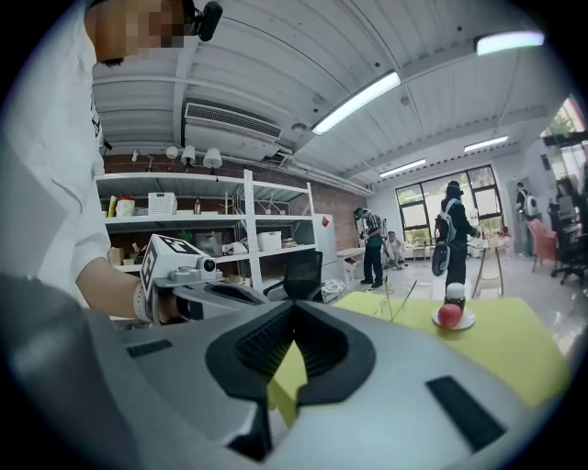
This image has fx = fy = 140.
how far away is pixel (304,128) from the camera in this shot
Measure in centimeters. Number only.
Answer:
139
Pixel (223,148) — depth in centimeters? Number only.
Answer:
159
camera distance: pixel (296,143) less than pixel (212,128)? Answer yes or no.
Answer:
no
Calculate the distance from pixel (225,144) to pixel (195,213). Measure in centimeters. Number only.
Answer:
105
how far apart pixel (212,128) and pixel (304,128)
Measure in centimeters. Number only.
Answer:
106
